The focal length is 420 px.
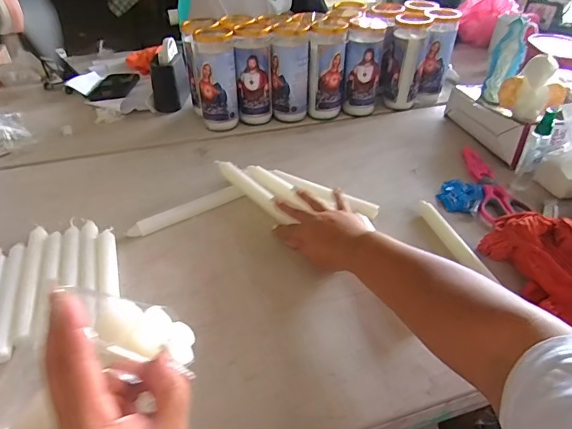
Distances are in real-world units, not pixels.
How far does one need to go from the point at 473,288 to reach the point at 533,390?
100 millimetres

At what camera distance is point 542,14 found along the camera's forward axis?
4.688 feet

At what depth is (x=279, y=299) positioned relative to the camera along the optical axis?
20.04 inches

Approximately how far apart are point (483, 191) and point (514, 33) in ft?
1.17

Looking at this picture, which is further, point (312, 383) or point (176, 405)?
point (312, 383)

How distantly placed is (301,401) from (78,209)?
475 millimetres

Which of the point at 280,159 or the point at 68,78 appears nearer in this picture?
the point at 280,159

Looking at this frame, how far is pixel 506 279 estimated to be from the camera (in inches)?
21.48

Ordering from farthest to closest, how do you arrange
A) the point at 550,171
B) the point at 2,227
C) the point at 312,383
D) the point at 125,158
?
the point at 125,158, the point at 550,171, the point at 2,227, the point at 312,383

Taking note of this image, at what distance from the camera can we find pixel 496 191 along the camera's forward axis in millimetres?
684

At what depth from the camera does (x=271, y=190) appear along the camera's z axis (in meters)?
0.63

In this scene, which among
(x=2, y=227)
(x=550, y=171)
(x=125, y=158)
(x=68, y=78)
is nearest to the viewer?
(x=2, y=227)

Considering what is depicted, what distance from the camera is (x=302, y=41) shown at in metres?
0.83

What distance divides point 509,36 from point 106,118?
85.3cm

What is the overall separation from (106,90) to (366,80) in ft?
2.31

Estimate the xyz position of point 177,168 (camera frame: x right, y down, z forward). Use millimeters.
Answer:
(-198, -84, 760)

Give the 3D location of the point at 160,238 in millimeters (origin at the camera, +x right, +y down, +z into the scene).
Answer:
(-178, 34, 591)

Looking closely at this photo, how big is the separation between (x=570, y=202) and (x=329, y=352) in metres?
0.50

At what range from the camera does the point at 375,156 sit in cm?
80.4

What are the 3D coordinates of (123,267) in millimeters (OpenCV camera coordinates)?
(-215, 70, 545)

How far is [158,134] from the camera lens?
0.88m

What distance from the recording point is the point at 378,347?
0.47 metres
